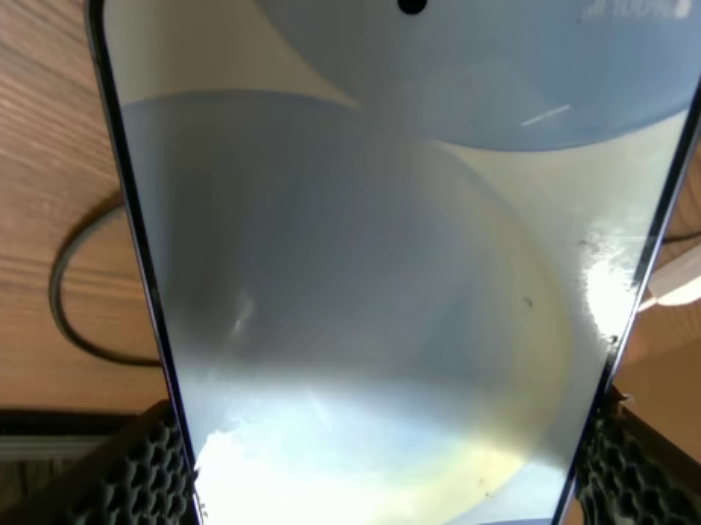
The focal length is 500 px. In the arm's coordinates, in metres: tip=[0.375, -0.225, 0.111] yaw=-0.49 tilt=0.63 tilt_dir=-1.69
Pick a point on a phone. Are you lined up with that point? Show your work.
Phone: pixel (404, 143)
Spot straight below the gripper: (359, 427)
Offset right in the picture ≈ 0.012 m
Offset up in the picture ≈ 0.053 m
Picture right, in the arm's axes = (cos(yaw), sin(yaw)) = (cos(-0.49), sin(-0.49)) = (0.882, -0.471)
Picture up, in the arm's axes = (-sin(yaw), cos(yaw)) = (0.471, 0.882)
Move = offset right * picture right + offset up * picture up = 0.012 * (0.882, -0.471) + 0.053 * (0.471, 0.882) = (0.036, 0.041) m
Target = tip + move = (0.375, -0.225) + (0.036, 0.041) = (0.411, -0.184) m
Distance to move = sqrt(0.036^2 + 0.041^2) = 0.055 m
Lined up (within 0.02 m)? 0.055 >= 0.02, so no
